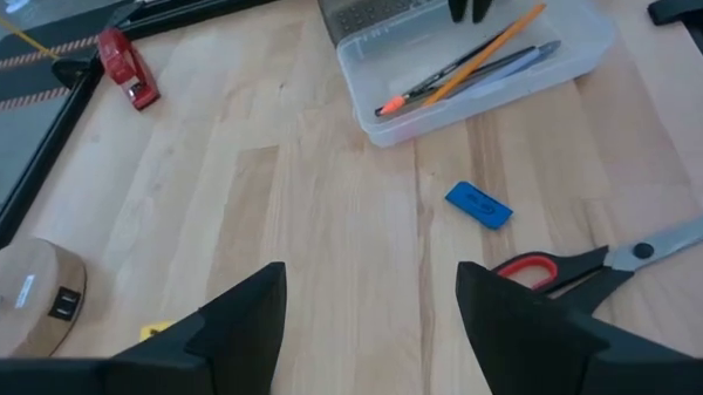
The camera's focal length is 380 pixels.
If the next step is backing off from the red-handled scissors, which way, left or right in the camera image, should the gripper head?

left

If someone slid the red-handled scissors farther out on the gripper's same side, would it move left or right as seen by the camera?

right

